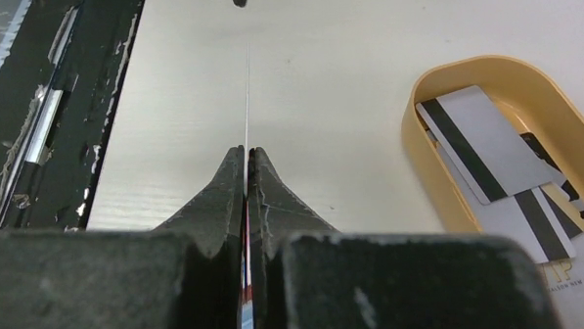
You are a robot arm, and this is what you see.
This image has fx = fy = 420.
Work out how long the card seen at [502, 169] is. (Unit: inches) 3.2
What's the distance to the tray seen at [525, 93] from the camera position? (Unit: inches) 12.0
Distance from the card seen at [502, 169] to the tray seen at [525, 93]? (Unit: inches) 2.6
